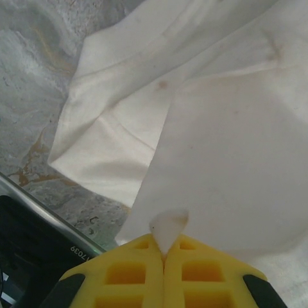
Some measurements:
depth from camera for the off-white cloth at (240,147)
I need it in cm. 16.9 cm
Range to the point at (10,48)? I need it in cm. 17.5 cm
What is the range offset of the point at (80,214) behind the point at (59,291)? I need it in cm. 15.6 cm
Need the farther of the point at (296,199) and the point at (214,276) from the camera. the point at (296,199)
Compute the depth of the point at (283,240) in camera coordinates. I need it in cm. 17.6 cm
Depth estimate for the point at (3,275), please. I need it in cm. 24.2 cm
